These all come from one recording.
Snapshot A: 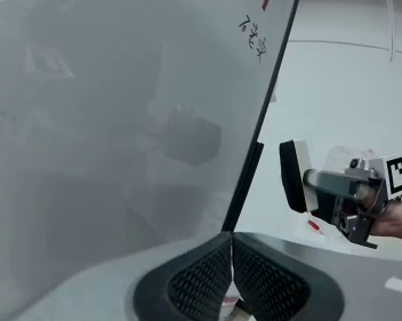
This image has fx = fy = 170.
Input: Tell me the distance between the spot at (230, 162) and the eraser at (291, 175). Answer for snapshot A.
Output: 0.108 metres
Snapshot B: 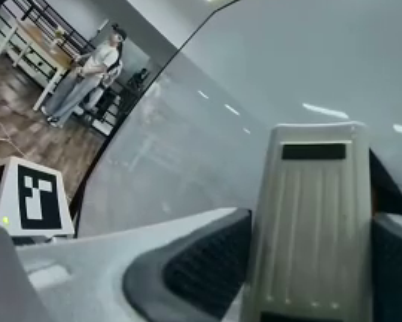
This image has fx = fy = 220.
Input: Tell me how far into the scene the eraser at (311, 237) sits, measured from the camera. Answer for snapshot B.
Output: 0.086 metres
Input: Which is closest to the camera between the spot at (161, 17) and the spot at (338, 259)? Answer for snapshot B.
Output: the spot at (338, 259)
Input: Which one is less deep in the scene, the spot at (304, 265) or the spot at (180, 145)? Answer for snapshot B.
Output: the spot at (304, 265)
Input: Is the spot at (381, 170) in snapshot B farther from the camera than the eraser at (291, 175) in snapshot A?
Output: no
